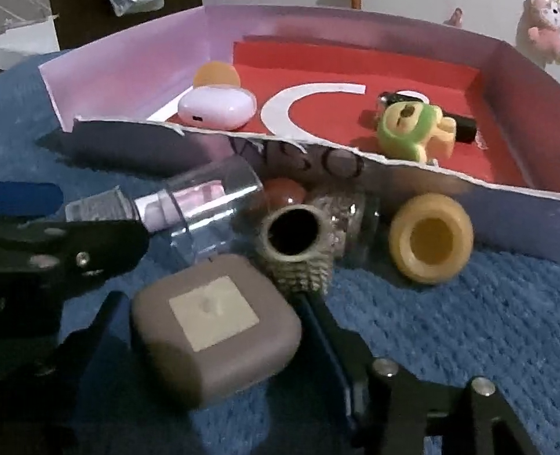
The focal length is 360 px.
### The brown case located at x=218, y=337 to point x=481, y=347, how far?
9.9 centimeters

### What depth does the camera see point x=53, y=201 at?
16.6 centimeters

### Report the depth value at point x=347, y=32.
30.3 centimeters

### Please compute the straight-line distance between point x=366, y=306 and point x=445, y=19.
135.8 centimeters

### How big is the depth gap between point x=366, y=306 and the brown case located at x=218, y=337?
3.2 centimeters

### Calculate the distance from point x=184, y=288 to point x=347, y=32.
29.8 centimeters

